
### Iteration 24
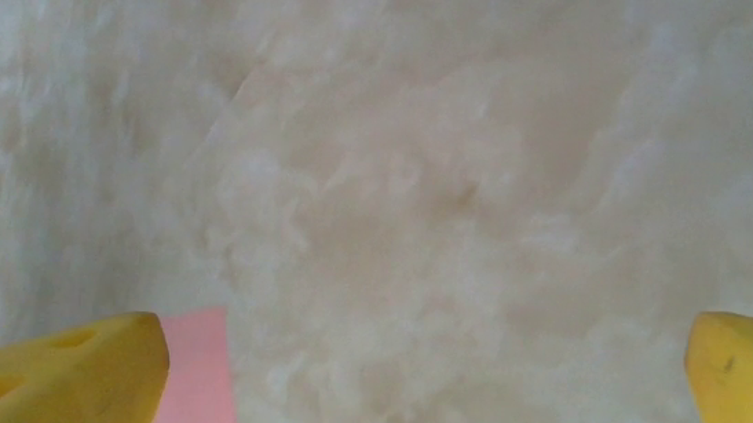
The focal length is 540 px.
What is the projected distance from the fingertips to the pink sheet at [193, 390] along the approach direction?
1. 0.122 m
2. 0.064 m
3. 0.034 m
1

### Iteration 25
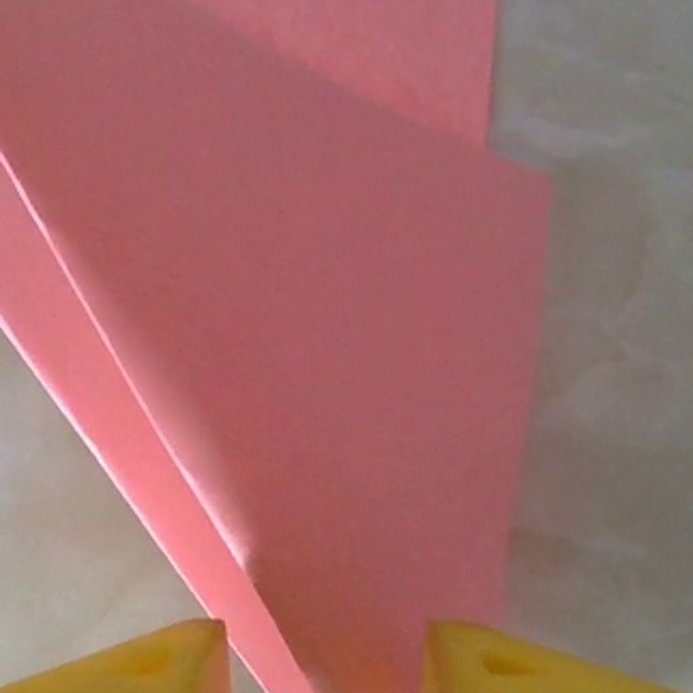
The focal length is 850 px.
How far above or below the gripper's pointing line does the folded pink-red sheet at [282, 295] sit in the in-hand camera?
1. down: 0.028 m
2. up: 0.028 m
2
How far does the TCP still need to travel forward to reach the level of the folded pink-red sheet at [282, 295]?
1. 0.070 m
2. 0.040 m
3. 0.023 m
2
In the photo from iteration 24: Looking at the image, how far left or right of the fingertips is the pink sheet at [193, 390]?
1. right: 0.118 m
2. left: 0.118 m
2
